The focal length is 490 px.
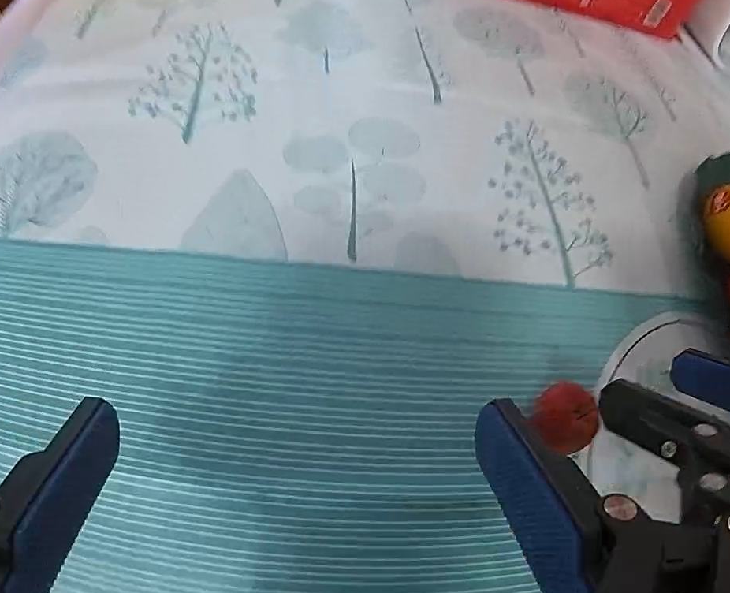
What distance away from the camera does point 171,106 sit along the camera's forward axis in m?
0.28

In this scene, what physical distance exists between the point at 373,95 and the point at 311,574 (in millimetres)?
280

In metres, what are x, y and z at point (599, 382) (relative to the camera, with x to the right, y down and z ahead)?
(0.129, 0.047, 0.240)

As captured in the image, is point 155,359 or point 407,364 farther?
point 407,364

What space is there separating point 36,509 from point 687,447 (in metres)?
0.16

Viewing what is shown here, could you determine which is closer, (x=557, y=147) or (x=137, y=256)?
(x=137, y=256)

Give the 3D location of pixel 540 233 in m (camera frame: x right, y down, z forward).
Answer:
(0.106, -0.036, 0.276)

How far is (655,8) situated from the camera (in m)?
0.40

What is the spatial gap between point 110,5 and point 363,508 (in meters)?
0.42

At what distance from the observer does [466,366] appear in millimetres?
232

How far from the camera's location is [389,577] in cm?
18.5

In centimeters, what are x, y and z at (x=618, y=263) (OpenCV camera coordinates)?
(16.2, -1.8, 27.7)

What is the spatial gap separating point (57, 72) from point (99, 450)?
0.32m

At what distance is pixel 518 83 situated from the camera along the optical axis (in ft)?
1.11

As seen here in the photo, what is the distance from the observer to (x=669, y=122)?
0.36 metres

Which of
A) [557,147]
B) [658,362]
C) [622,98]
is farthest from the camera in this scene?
[622,98]

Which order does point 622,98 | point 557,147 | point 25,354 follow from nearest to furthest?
point 25,354
point 557,147
point 622,98

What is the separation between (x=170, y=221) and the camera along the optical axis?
0.24 meters

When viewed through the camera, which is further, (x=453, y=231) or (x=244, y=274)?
(x=453, y=231)

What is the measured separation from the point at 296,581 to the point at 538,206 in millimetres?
245

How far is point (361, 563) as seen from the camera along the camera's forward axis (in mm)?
186

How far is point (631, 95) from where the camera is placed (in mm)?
368

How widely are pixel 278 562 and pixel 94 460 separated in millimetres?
118
